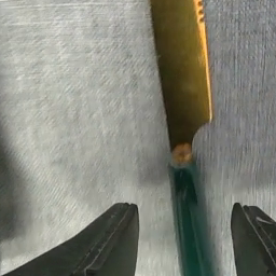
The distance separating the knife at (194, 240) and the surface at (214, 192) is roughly 0.022 meters.
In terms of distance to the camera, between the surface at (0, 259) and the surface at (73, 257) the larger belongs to the surface at (0, 259).
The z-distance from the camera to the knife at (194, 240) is 0.165 meters.
